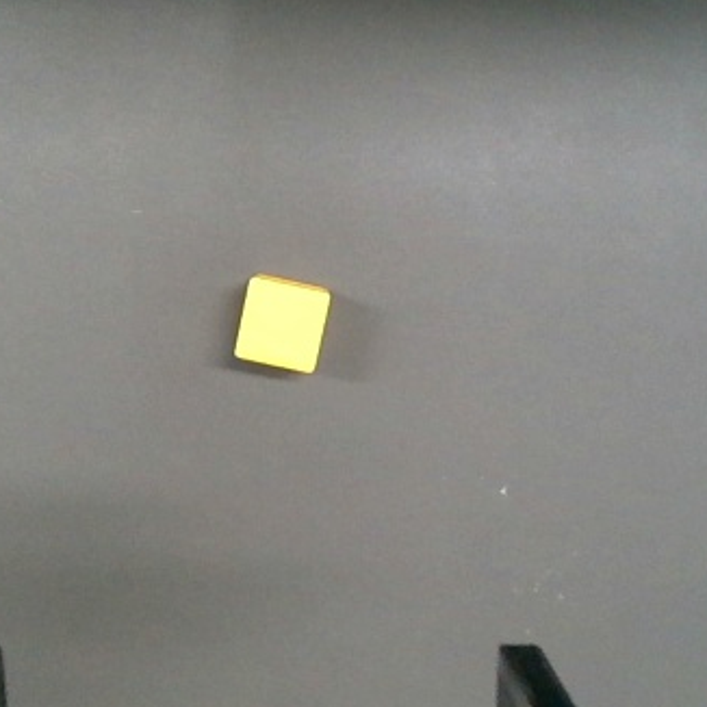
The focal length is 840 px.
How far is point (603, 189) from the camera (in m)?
0.545
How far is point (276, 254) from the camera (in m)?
0.556
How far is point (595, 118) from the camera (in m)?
0.540
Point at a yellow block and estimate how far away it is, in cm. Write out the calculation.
Location: (287, 311)
Edge pixels: (274, 364), (291, 279)
Apparent size = sqrt((291 - 274)**2 + (364 - 279)**2) = 87 px
Physical size ~ 5.3 cm
Depth = focal length * physical size / apparent size = 840 * 5.3 / 87 = 51.2 cm
